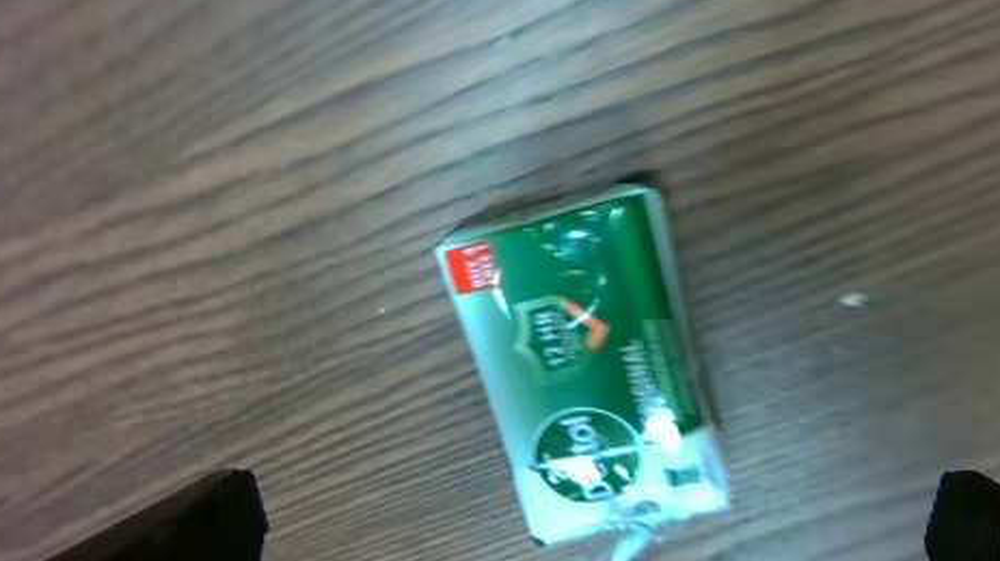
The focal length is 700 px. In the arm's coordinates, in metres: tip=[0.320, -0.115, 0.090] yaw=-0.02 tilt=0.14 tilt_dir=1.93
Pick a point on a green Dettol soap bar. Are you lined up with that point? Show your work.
Green Dettol soap bar: pixel (560, 279)
Spot straight below the gripper: (603, 312)
Error right in the picture ≈ -0.010 m
Error up in the picture ≈ 0.008 m
Picture right, in the arm's axes = (cos(yaw), sin(yaw)) = (cos(-0.02), sin(-0.02)) = (1.000, -0.020)
Picture up, in the arm's axes = (-sin(yaw), cos(yaw)) = (0.020, 1.000)
Move = error right × picture right + error up × picture up = -0.010 × (1.000, -0.020) + 0.008 × (0.020, 1.000) = (-0.010, 0.008) m
Goal = tip + move = (0.320, -0.115) + (-0.010, 0.008) = (0.310, -0.107) m
Distance to move = √((-0.010)² + 0.008²) = 0.013 m
Lined up (within 0.02 m)? 0.013 < 0.02, so yes
